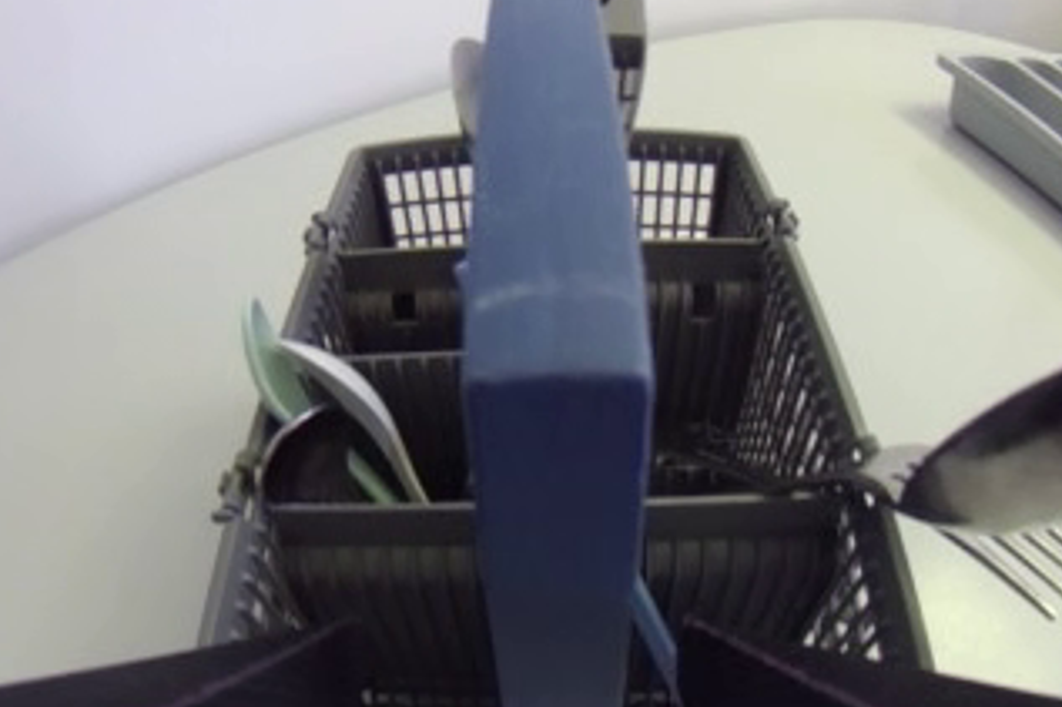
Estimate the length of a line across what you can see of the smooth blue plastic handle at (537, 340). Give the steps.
Physical span ≈ 1.5 cm
Edge pixels: (463, 340), (648, 340)
Span in pixels = 648 − 463 = 185 px
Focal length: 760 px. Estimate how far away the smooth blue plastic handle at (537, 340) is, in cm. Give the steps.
Distance = focal length × physical span / span in pixels = 760 × 1.5 / 185 = 6.2 cm
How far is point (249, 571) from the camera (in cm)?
16.2
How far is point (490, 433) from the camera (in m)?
0.066
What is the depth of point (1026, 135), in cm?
43.1
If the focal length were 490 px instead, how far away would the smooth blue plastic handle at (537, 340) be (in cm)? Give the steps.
Distance = focal length × physical span / span in pixels = 490 × 1.5 / 185 = 4.0 cm
